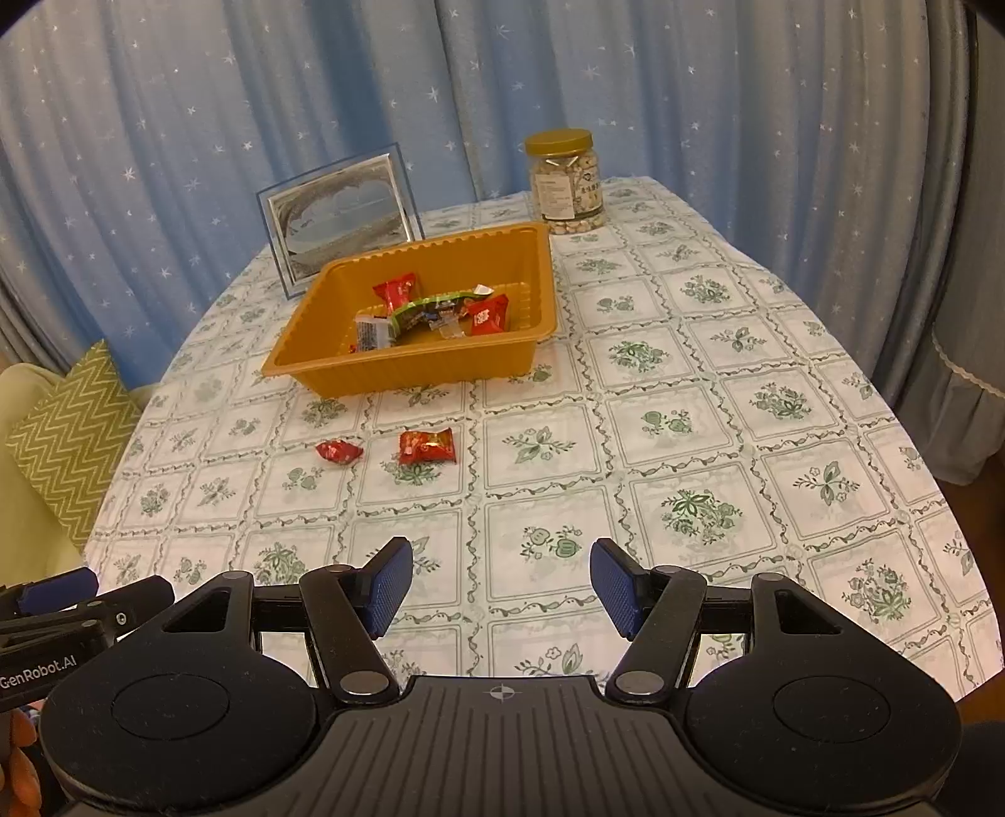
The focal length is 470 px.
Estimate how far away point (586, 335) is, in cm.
43.6
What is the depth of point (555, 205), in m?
0.578
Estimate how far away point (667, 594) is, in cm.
8.2
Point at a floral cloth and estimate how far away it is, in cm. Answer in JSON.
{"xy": [692, 418], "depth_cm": 34.1}
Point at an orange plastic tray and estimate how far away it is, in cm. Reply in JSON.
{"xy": [507, 259], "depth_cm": 50.1}
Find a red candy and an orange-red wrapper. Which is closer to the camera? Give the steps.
Red candy: at (396, 293), depth ≈ 49.1 cm
Orange-red wrapper: at (416, 446), depth ≈ 35.3 cm
Depths: 35.3 < 49.1
Closer: orange-red wrapper
